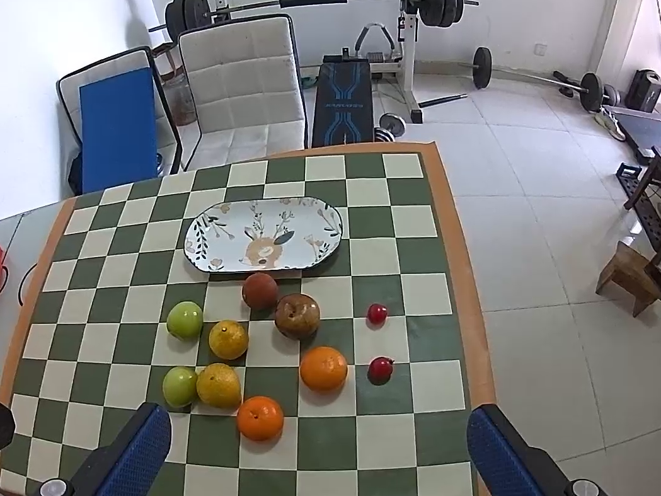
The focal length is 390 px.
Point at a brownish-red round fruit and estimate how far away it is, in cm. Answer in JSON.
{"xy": [258, 287], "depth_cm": 57.6}
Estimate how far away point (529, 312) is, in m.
1.343
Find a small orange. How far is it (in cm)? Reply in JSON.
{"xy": [258, 418], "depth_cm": 48.6}
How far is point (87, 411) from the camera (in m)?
0.543
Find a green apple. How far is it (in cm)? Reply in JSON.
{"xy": [181, 381], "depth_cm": 51.7}
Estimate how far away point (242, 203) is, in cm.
69.7
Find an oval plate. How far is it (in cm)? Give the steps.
Position in the image: (269, 233)
Endpoints: (184, 240), (342, 230)
Span in pixels = √((342 − 184)² + (240 − 230)²) = 158 px
Physical span ≈ 28.3 cm
Distance = focal length × physical span / span in pixels = 390 × 28.3 / 158 = 69.9 cm
